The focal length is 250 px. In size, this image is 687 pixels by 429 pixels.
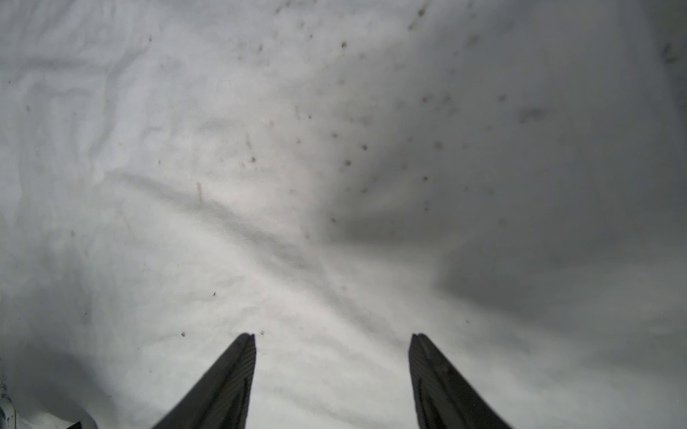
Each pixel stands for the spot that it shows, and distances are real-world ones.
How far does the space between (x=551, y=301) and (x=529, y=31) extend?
9.9 centimetres

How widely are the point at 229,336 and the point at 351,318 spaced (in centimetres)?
9.5

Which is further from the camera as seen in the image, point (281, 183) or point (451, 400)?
point (281, 183)

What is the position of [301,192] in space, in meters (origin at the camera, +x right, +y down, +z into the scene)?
(-0.024, -0.011, 0.134)

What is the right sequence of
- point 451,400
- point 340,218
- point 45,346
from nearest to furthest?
1. point 451,400
2. point 340,218
3. point 45,346

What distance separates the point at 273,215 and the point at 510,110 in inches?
4.81

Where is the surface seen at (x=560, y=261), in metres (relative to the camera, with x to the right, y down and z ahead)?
(0.085, 0.017, 0.100)

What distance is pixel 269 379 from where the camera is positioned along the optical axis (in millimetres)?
163

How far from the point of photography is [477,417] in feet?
0.196

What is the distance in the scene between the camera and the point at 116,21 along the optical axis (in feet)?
0.539

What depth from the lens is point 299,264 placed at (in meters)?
0.142

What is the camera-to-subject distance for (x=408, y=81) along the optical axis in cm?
10.8

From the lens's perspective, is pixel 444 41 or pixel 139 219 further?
pixel 139 219

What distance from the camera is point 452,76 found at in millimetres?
103

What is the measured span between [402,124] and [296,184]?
0.062m

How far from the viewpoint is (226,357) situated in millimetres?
79

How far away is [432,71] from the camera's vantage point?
0.343 ft

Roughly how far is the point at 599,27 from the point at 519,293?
94 millimetres

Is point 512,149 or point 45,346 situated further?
point 45,346

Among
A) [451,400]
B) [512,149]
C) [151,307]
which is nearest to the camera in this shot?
[451,400]

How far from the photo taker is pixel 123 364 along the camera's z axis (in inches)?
8.88

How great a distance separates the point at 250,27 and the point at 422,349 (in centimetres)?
16.5

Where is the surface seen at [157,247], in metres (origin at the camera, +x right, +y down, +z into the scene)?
(-0.144, 0.024, 0.184)
